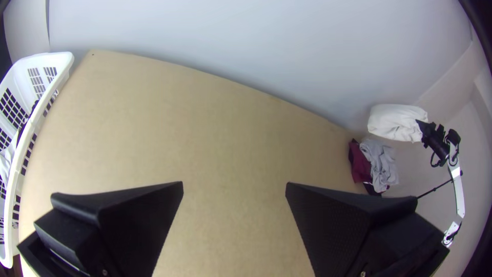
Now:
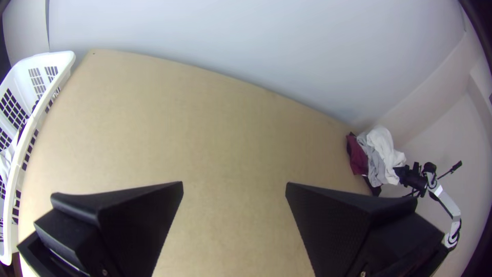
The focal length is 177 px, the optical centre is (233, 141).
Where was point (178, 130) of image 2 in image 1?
[177, 136]
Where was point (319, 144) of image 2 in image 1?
[320, 151]
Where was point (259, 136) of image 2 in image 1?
[260, 143]
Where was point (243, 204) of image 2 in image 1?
[241, 213]
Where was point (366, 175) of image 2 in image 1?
[368, 182]
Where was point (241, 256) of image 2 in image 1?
[238, 265]
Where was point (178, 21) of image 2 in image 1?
[179, 22]
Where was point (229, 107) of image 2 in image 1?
[230, 112]
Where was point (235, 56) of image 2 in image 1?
[237, 59]
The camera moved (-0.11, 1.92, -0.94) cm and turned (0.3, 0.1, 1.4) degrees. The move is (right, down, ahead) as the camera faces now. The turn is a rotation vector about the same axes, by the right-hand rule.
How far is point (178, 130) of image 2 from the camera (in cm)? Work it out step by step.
Same point in image 1: (177, 136)
Lens distortion: small
Without the rotation = (177, 136) rotated by (-0.3, -0.1, -1.4) degrees = (177, 138)
Parallax in y = 138 - 130 = 8 px, too small to triangulate
Depth by eye ≈ 35.9 cm
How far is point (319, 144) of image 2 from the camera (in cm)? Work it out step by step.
Same point in image 1: (320, 151)
Lens distortion: too large to triangulate
Depth by eye ≈ 56.2 cm
